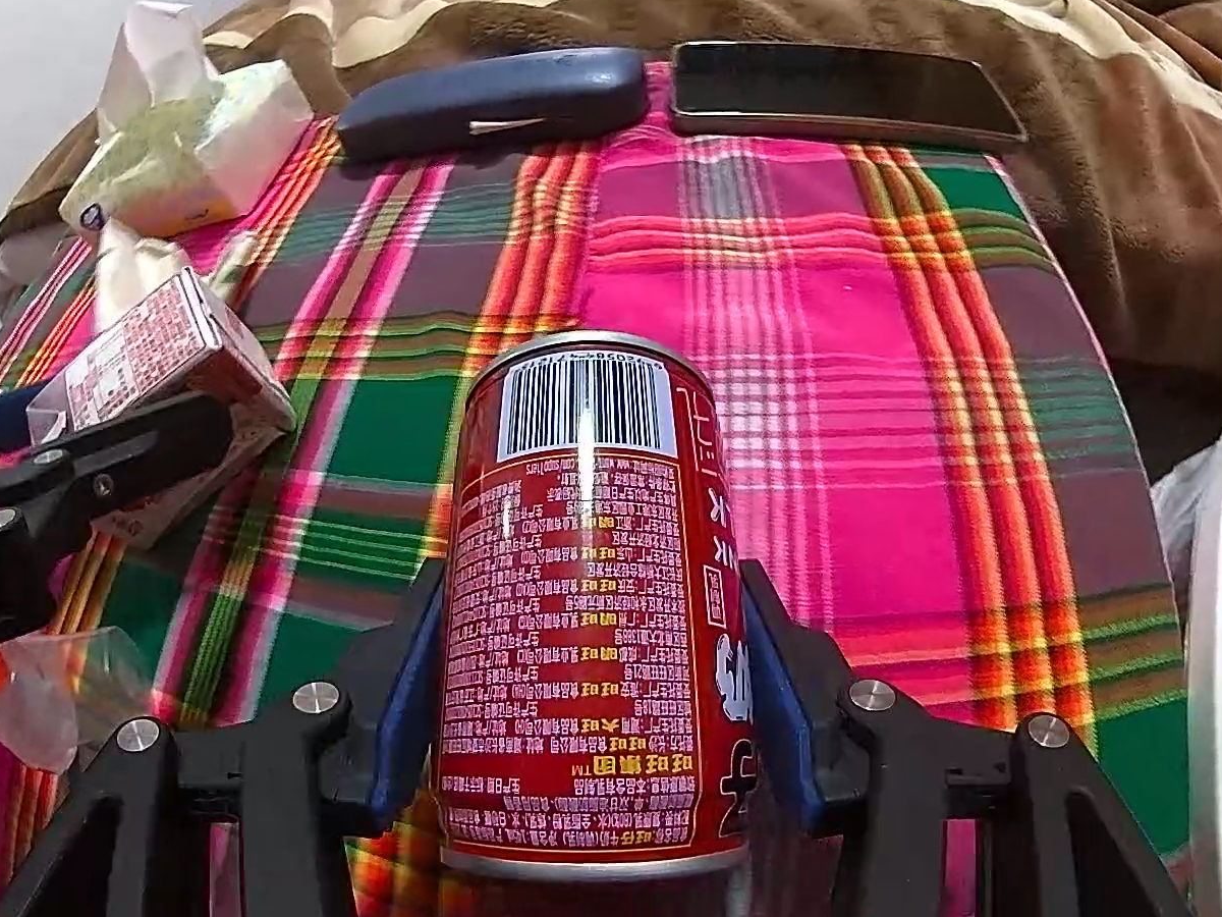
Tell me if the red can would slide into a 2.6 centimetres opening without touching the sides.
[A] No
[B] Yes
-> [A] No
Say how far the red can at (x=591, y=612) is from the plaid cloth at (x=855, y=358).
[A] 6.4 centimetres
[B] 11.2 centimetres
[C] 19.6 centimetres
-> [B] 11.2 centimetres
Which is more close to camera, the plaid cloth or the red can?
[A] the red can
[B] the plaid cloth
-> [A] the red can
